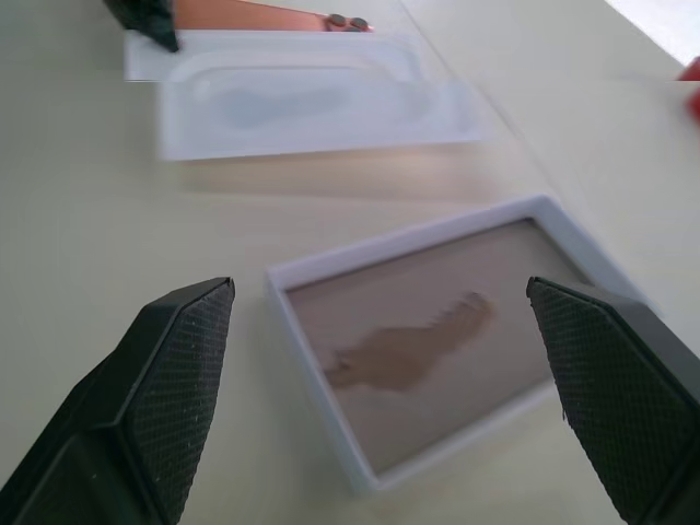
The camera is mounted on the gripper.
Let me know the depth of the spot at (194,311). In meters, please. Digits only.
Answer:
0.078
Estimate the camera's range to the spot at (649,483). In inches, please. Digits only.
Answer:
2.5
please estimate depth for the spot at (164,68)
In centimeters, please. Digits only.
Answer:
27.3
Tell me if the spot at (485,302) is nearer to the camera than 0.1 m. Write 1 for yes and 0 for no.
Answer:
0
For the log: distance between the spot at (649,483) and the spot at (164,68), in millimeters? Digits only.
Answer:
307
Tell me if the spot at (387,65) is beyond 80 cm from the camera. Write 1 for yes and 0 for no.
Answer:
0
